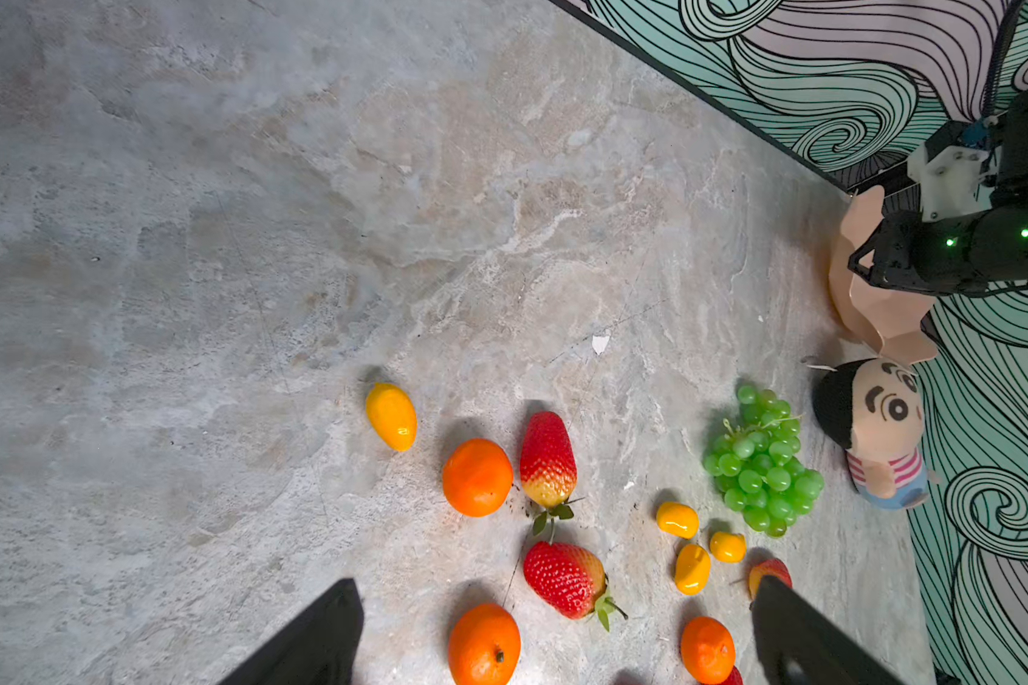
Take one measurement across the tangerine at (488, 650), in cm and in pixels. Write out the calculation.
Physical size ≈ 4.1 cm
Edge pixels: (448, 650), (520, 650)
Size in pixels = 520 − 448 = 72 px
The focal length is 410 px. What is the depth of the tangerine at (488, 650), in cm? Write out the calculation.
Distance = focal length × physical size ÷ size in pixels = 410 × 4.1 ÷ 72 = 23.3 cm
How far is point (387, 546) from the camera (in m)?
0.236
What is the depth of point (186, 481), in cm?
19.5
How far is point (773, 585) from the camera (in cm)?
8.9
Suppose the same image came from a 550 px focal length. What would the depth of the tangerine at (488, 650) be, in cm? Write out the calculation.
Distance = focal length × physical size ÷ size in pixels = 550 × 4.1 ÷ 72 = 31.3 cm
